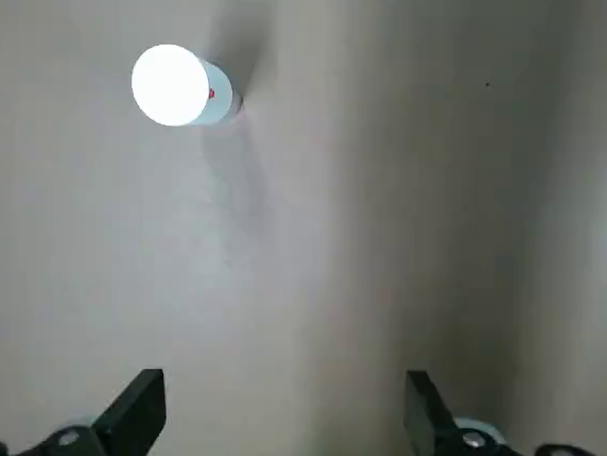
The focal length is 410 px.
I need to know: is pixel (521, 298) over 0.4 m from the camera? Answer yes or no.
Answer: yes
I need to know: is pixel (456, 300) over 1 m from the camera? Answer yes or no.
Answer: no
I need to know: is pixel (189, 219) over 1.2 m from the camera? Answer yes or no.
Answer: no
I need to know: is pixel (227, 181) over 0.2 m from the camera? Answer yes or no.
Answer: yes
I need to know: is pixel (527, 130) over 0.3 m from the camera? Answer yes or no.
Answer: yes
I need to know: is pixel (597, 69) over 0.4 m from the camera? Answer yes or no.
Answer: yes
